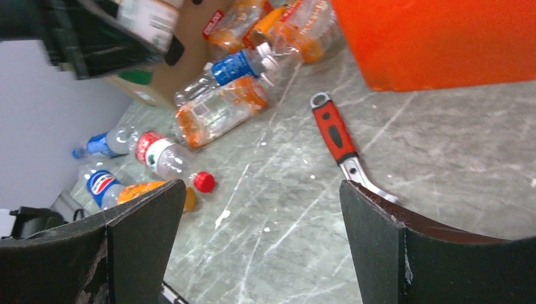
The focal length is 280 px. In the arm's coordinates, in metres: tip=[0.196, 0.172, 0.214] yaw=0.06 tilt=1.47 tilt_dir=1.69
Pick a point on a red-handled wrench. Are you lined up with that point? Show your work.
Red-handled wrench: at (332, 126)
Going straight down, the gripper lands at: (359, 259)
Error right in the image ≈ -0.004 m
Error up in the image ≈ 0.173 m
Image right, in the arm's axes = (cos(yaw), sin(yaw)) = (cos(0.06), sin(0.06)) = (0.998, 0.060)
Image up, in the arm's axes = (-sin(yaw), cos(yaw)) = (-0.060, 0.998)
Move = error right × image right + error up × image up = -0.004 × (0.998, 0.060) + 0.173 × (-0.060, 0.998) = (-0.014, 0.172) m
Goal = tip + move = (0.196, 0.172) + (-0.014, 0.172) = (0.182, 0.344) m
Length of the move = √((-0.014)² + 0.172²) = 0.173 m
Lined up (within 0.02 m)? 0.173 ≥ 0.02, so no
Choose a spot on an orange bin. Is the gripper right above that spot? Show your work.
Orange bin: at (426, 44)
Going straight down, the gripper lands at: (359, 259)
Error right in the image ≈ 0.128 m
Error up in the image ≈ 0.196 m
Image right, in the arm's axes = (cos(yaw), sin(yaw)) = (cos(0.06), sin(0.06)) = (0.998, 0.060)
Image up, in the arm's axes = (-sin(yaw), cos(yaw)) = (-0.060, 0.998)
Move = error right × image right + error up × image up = 0.128 × (0.998, 0.060) + 0.196 × (-0.060, 0.998) = (0.116, 0.203) m
Goal = tip + move = (0.196, 0.172) + (0.116, 0.203) = (0.312, 0.375) m
Length of the move = √(0.116² + 0.203²) = 0.234 m
Lined up (within 0.02 m)? 0.234 ≥ 0.02, so no
